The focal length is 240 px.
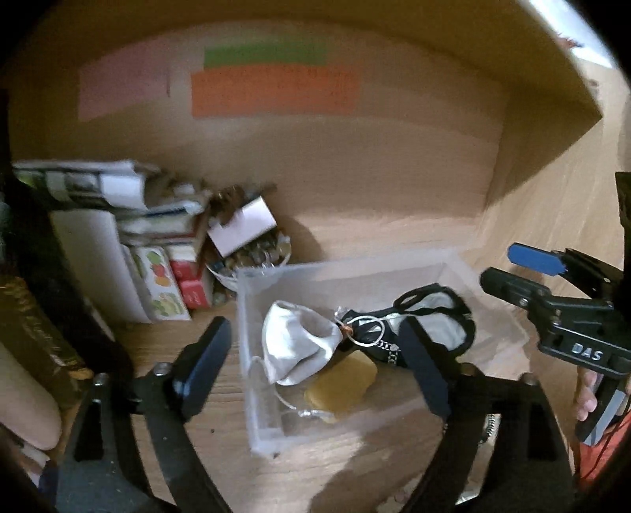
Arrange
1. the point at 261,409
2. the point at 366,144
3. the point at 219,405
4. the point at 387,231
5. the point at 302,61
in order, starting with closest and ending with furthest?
1. the point at 261,409
2. the point at 219,405
3. the point at 302,61
4. the point at 366,144
5. the point at 387,231

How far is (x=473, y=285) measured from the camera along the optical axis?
24.0 centimetres

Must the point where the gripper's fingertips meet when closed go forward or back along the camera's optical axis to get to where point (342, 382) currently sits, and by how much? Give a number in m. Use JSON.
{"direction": "forward", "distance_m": 0.050}

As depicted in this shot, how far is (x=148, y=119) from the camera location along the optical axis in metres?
0.210

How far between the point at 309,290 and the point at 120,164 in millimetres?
220

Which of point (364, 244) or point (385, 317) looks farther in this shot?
point (364, 244)

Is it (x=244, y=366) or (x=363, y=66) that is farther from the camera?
(x=363, y=66)

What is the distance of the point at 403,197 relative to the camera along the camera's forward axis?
1.210 ft

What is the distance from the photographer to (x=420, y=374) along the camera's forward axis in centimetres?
8.3

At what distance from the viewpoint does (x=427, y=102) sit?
280 mm

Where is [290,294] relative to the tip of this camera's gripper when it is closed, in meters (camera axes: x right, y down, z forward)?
(-0.027, 0.007, 0.126)

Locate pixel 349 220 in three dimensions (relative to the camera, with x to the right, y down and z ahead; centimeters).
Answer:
(5.3, -5.4, 37.1)

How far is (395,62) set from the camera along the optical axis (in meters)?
0.237

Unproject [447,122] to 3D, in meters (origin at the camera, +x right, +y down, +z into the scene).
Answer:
(0.211, -0.211, 0.304)

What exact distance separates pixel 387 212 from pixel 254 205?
22.3cm

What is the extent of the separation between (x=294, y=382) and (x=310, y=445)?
6.2 centimetres

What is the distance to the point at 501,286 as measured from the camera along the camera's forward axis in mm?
131

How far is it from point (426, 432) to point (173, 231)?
0.969 feet

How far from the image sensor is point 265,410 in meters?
0.132

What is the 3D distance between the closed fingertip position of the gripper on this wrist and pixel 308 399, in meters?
0.089

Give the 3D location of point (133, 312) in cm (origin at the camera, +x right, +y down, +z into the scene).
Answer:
(-20.6, 6.6, 21.3)

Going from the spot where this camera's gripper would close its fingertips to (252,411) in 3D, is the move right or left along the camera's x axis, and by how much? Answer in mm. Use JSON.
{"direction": "left", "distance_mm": 37}

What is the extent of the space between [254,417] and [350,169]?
1.019 ft

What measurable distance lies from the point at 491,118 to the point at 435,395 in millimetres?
478

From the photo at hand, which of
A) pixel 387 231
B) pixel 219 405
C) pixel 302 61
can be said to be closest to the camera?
pixel 219 405

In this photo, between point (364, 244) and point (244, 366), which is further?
point (364, 244)

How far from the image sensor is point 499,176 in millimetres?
363
